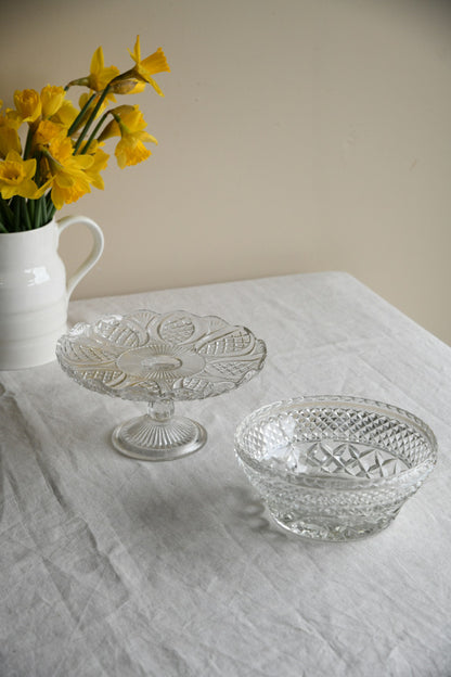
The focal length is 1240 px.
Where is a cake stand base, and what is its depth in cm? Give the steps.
Pixel: (158, 438)
Opposite edges: (112, 438), (206, 436)
Span in pixels = √((206 - 112)² + (438 - 436)²) = 94 px
Physical span ≈ 10.0 cm
Distance from the camera = focal length × physical span / span in pixels = 1240 × 10.0 / 94 = 131.9 cm
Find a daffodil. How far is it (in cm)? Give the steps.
Pixel: (67, 173)
Opposite edges: (64, 139), (69, 202)
Span in pixels = √((69 - 64)² + (202 - 139)²) = 63 px
Physical span ≈ 6.9 cm
Distance from the camera = focal length × physical span / span in pixels = 1240 × 6.9 / 63 = 135.8 cm
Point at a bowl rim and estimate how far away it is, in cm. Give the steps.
Pixel: (332, 480)
Opposite edges: (236, 434), (436, 449)
Span in pixels = √((436 - 236)² + (449 - 434)²) = 201 px
Physical span ≈ 19.5 cm
Distance from the camera = focal length × physical span / span in pixels = 1240 × 19.5 / 201 = 120.3 cm
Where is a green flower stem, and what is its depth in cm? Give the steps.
Pixel: (92, 116)
Opposite edges: (74, 154), (112, 80)
Span in pixels = √((112 - 74)² + (154 - 80)²) = 83 px
Physical span ≈ 9.4 cm
Distance from the camera = focal length × physical span / span in pixels = 1240 × 9.4 / 83 = 140.4 cm
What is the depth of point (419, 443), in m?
1.228
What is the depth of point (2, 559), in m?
1.138
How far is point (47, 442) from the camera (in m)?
1.319
